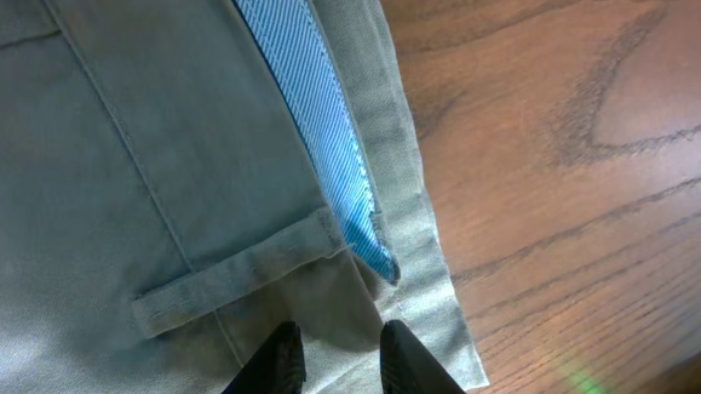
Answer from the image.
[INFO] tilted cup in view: nope
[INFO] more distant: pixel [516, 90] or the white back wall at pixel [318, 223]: can't see any white back wall
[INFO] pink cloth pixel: not found
